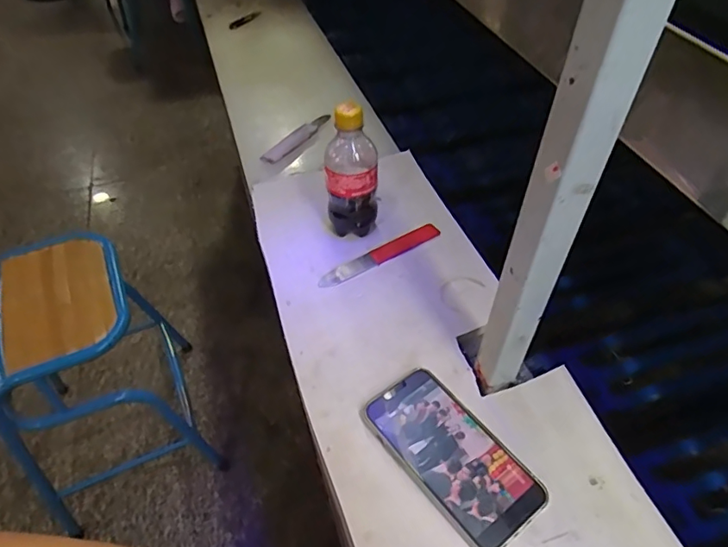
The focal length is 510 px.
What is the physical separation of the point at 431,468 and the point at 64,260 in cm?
82.8

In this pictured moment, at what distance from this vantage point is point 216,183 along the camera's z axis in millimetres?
1780

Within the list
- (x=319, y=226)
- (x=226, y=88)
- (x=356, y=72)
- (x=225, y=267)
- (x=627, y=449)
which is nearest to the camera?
(x=627, y=449)

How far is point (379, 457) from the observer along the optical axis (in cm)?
44.6

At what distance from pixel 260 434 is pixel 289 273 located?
0.717 meters

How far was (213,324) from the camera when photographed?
1.432 meters

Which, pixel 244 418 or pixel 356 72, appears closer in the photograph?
pixel 356 72

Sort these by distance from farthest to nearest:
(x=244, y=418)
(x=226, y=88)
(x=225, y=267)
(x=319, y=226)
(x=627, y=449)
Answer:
(x=225, y=267) → (x=244, y=418) → (x=226, y=88) → (x=319, y=226) → (x=627, y=449)

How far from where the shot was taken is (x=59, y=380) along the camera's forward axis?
1301mm

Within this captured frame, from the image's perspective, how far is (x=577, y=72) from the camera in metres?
0.282

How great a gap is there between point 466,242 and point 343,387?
24.2 cm

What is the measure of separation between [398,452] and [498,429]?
9.6 cm

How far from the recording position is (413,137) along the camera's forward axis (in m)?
0.929

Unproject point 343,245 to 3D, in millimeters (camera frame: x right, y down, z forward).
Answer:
(-25, -34, 631)

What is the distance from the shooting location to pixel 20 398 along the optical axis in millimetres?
1266

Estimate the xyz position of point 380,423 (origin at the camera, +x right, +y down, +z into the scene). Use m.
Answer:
(0.015, 0.136, 0.460)

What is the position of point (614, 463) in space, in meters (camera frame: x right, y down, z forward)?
(0.218, 0.166, 0.444)

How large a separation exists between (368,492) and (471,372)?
0.156m

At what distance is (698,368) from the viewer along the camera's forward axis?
598mm

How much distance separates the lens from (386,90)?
40.09 inches

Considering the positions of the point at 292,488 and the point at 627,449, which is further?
the point at 292,488

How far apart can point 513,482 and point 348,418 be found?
0.504 feet

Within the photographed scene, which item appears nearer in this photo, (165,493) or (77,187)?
(165,493)
